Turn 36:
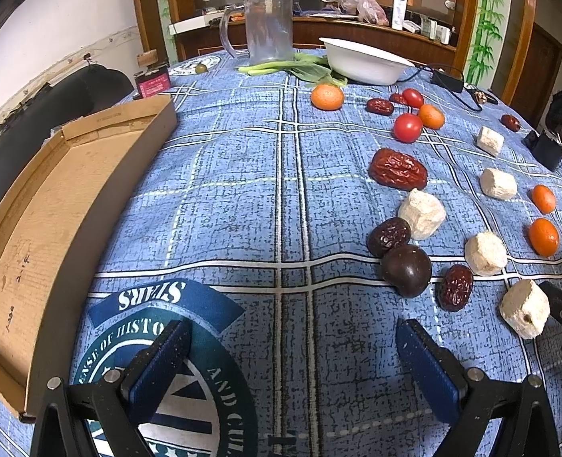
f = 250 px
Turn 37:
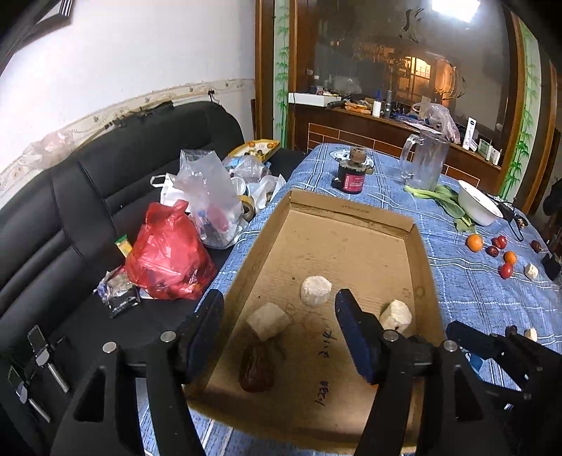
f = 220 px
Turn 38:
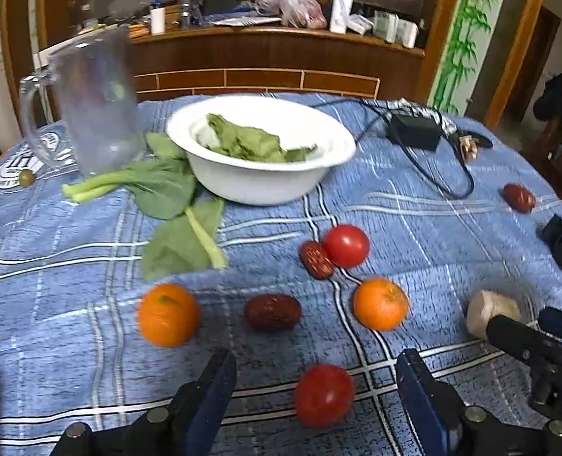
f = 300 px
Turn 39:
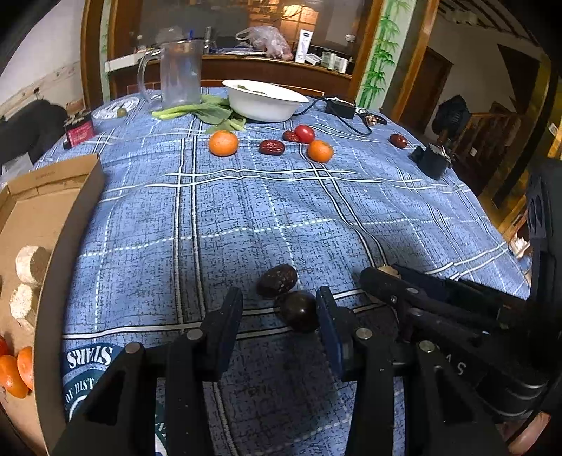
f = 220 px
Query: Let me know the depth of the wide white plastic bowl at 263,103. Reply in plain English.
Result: Approximately 281 mm.
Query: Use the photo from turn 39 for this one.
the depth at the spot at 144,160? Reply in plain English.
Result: It's roughly 215 mm from the lens.
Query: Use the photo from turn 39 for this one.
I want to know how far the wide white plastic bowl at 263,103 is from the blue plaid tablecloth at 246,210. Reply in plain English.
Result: About 200 mm.
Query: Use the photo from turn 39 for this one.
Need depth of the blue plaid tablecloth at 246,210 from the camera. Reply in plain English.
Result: Looks like 187 mm.
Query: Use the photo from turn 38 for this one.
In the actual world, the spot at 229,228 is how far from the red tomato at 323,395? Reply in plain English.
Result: About 141 mm, straight-line.
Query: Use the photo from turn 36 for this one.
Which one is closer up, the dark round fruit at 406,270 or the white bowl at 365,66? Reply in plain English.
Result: Should be the dark round fruit.
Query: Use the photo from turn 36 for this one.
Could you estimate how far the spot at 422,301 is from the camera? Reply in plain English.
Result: Looks like 110 mm.
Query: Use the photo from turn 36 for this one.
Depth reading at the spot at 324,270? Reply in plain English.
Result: Estimated at 125 mm.
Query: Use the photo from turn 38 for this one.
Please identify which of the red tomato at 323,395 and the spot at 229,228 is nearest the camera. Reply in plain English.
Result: The red tomato at 323,395 is nearer.
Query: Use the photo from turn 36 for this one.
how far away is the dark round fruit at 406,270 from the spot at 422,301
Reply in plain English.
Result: Roughly 24 mm.
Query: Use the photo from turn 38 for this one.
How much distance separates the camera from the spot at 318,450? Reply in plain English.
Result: It's roughly 117 mm from the lens.
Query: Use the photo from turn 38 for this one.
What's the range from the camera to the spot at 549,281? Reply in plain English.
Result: I'd say 202 mm.
